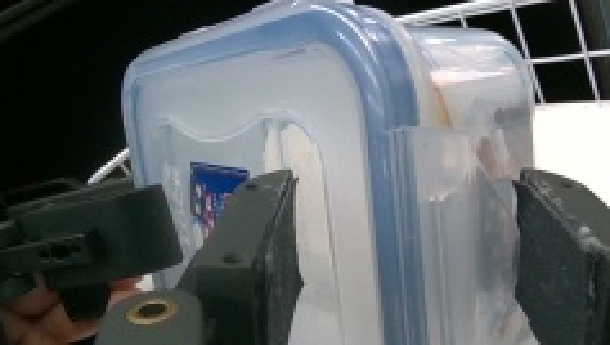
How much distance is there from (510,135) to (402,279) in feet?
0.133

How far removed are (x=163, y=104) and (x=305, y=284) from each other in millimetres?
88

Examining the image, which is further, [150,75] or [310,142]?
[150,75]

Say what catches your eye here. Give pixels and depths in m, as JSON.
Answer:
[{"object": "container", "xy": [346, 148], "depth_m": 0.098}]

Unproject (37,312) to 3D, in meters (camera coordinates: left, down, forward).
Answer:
(0.098, 0.052, 0.218)

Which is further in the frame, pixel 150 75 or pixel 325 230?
pixel 150 75

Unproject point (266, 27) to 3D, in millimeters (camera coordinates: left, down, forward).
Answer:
(7, -29, 115)

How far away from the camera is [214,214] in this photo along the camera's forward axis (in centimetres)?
16.9

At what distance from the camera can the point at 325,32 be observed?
3.82 inches

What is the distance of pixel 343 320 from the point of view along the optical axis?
108 millimetres

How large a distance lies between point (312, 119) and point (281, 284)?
0.110 feet

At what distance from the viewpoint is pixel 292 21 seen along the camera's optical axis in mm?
105

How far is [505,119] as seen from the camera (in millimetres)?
109

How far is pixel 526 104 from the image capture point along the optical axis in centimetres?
11.5

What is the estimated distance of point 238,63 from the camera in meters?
0.134

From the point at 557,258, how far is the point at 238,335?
0.051m

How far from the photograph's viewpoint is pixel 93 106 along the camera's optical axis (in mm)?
1179
